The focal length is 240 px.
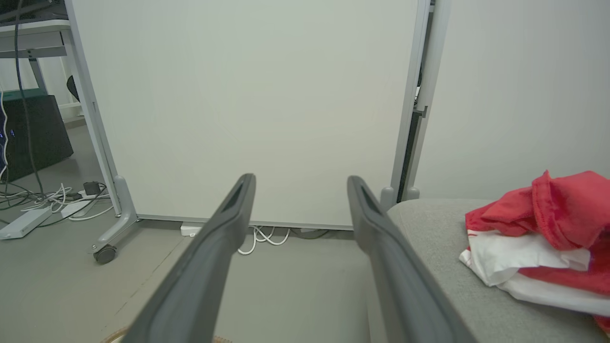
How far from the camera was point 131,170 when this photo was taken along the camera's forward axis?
825 mm

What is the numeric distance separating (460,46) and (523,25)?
15.7 cm

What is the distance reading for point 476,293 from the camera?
26.4cm

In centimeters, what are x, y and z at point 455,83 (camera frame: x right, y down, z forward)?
(41.5, -23.8, 61.7)

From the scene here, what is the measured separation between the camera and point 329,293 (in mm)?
674

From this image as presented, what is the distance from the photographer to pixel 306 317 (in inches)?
23.89

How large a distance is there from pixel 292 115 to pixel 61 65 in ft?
8.166

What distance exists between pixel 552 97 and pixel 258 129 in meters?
0.837

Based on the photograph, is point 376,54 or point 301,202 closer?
point 376,54

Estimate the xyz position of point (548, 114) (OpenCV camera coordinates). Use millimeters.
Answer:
(694, -161, 618)

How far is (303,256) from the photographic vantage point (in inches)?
31.81

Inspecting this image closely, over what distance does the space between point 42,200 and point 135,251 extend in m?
0.778

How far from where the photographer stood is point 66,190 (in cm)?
117.9

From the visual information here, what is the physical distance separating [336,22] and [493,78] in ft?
1.460

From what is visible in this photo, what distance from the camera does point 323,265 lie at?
30.40 inches

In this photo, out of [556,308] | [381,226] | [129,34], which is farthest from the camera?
[129,34]

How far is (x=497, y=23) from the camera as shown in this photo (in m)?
0.549

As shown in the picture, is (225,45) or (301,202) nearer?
(225,45)

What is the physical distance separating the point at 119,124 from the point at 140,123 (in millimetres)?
78

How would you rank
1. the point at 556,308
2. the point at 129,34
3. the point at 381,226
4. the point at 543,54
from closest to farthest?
the point at 381,226
the point at 556,308
the point at 543,54
the point at 129,34

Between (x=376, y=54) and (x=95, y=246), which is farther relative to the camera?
(x=95, y=246)

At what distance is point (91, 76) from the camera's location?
70.1 cm

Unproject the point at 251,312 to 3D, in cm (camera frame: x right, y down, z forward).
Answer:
(-13.8, 38.0, 61.9)
